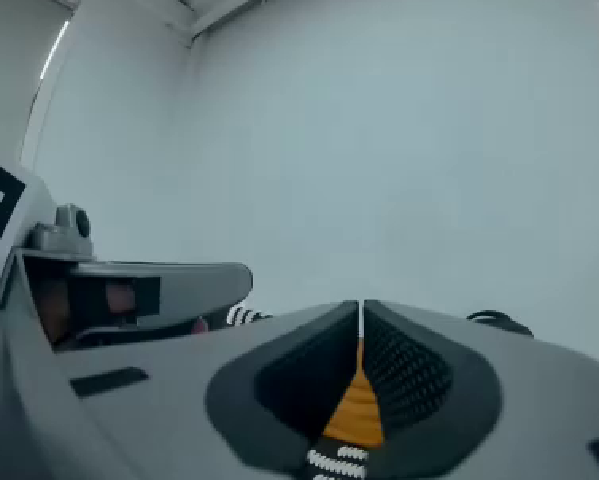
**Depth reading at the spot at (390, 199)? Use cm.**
85.8 centimeters

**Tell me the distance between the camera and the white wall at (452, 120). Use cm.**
69.1 centimeters

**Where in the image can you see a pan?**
There isn't a pan in this view.

